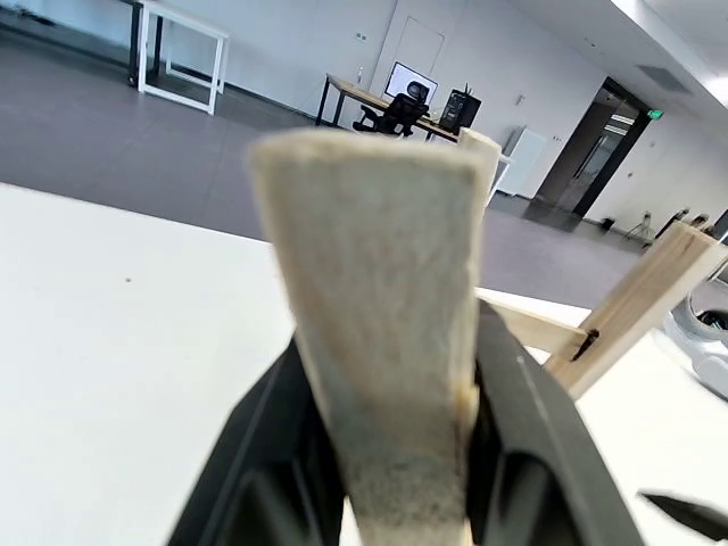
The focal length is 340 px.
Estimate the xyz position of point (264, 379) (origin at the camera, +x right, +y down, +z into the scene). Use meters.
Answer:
(-0.020, 0.016, 0.063)

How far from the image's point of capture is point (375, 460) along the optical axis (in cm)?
6.1

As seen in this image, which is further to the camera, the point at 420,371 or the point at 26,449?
the point at 26,449

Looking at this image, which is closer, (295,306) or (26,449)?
(295,306)

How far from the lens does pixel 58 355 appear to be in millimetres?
249

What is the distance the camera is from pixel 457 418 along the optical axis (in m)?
0.058

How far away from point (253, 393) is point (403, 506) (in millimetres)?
36

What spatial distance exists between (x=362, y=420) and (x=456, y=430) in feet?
0.053

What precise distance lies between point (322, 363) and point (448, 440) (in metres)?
0.026

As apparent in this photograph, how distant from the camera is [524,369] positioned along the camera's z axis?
0.060 metres

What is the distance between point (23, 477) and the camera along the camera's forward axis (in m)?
0.184

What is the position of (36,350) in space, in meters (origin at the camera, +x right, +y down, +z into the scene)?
(-0.243, 0.044, 0.245)

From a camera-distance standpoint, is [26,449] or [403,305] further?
[26,449]

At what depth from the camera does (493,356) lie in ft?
0.203

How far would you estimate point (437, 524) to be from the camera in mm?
68

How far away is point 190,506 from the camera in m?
0.052

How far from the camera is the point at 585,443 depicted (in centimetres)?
5.3

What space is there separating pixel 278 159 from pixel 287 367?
3.6 centimetres

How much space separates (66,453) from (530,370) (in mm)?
266

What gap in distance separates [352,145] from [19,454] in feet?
0.890

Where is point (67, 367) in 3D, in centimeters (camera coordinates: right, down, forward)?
(-21.9, 5.5, 24.4)
